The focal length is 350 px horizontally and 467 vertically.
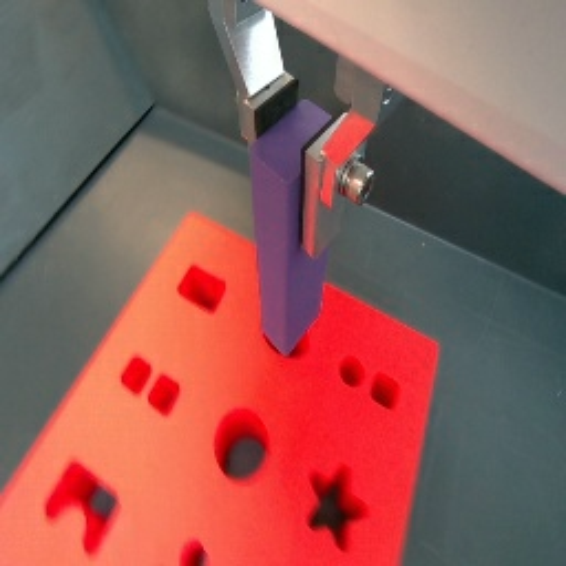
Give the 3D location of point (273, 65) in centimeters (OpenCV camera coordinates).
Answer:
(-0.1, -6.1, 12.8)

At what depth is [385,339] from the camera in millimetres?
264

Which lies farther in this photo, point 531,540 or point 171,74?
point 171,74

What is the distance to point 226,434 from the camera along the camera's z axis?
9.80 inches

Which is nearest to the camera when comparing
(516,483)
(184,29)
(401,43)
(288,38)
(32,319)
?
(401,43)

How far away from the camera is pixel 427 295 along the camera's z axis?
342 millimetres

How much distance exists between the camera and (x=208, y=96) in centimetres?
41.8

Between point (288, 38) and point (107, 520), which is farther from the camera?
point (288, 38)

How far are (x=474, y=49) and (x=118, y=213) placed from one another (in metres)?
0.384

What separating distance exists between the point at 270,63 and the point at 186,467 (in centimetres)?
18.7

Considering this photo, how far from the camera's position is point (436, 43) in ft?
0.210

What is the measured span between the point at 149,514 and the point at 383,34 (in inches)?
8.86

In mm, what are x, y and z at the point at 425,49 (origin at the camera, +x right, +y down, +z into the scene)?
(29, -34, 66)

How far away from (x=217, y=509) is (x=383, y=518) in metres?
0.102

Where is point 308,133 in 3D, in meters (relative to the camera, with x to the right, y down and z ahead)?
(0.012, -0.042, 0.131)

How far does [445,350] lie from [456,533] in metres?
0.114

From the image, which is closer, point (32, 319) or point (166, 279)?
point (166, 279)

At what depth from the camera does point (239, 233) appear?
1.217 ft

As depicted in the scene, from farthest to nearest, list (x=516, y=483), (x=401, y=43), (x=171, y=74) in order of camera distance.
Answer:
(x=171, y=74) > (x=516, y=483) > (x=401, y=43)

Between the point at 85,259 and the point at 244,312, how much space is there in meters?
0.192

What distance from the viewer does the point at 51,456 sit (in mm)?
223

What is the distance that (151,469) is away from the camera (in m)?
0.221

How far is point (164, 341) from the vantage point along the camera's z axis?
0.260 m
